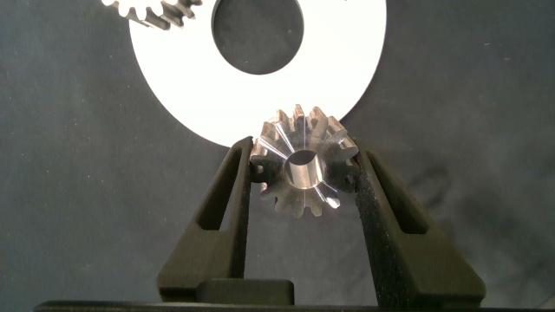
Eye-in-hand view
Of the pair the point at (358, 183) and the point at (464, 78), the one farther out is the point at (464, 78).
Of the pair the point at (391, 70) and the point at (35, 298), the one farther out is the point at (35, 298).
Of the pair the point at (504, 237) and the point at (23, 16), the one farther out is the point at (504, 237).
The segment joining the point at (150, 263) and the point at (35, 298) has a length of 87 mm.
The estimated depth of the point at (150, 263) from the camera is 193 mm.
